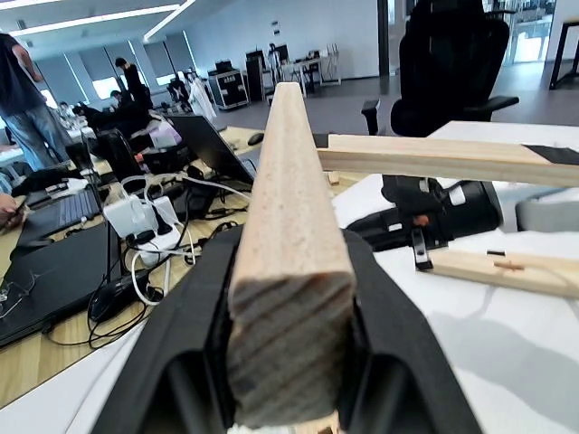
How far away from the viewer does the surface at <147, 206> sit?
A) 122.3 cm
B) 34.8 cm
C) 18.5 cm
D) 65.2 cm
D
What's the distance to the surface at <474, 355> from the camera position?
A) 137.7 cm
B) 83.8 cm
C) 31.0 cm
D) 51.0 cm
C
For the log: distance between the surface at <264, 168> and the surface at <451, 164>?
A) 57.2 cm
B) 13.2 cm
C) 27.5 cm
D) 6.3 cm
B
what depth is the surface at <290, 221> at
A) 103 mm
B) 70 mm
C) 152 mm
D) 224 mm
B
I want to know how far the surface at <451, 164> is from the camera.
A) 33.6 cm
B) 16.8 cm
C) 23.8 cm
B
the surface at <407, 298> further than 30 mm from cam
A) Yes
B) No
A
